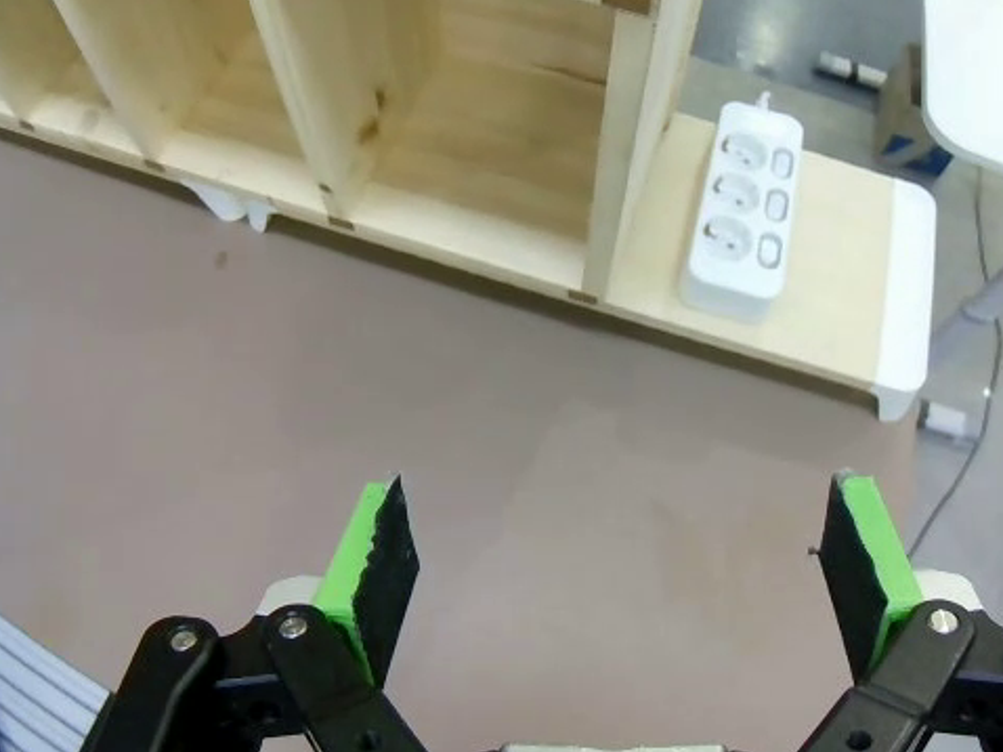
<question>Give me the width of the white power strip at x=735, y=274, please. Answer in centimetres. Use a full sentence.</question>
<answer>The white power strip at x=735, y=274 has a width of 7.0 cm.</answer>
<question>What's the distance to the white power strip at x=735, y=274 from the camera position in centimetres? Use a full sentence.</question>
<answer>The z-distance from the camera to the white power strip at x=735, y=274 is 51.9 cm.</answer>
